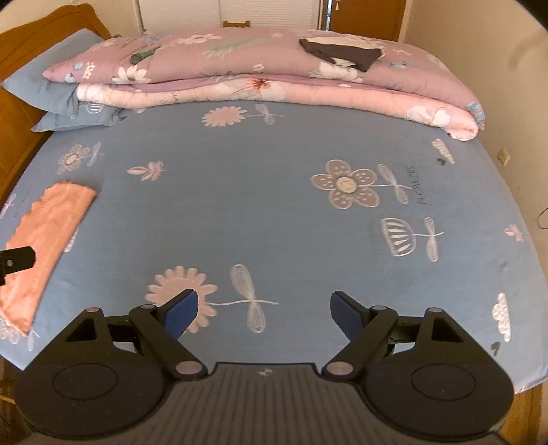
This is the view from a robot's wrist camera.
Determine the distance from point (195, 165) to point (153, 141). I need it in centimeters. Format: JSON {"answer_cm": 21.2}
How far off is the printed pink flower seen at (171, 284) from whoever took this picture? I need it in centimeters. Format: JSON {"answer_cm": 48.4}
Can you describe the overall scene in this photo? A gripper is held above a bed covered with a blue-grey sheet printed with pale flowers. A pink floral quilt is bunched along the far side with a small dark cloth on top, and there are blue pillows and an orange-pink cloth on the left. Part of a wooden headboard shows at the upper left.
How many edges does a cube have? Twelve edges
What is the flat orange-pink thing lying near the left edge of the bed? A folded cloth
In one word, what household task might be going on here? Bedmaking
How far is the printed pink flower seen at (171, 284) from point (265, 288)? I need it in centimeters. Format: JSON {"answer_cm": 18.9}
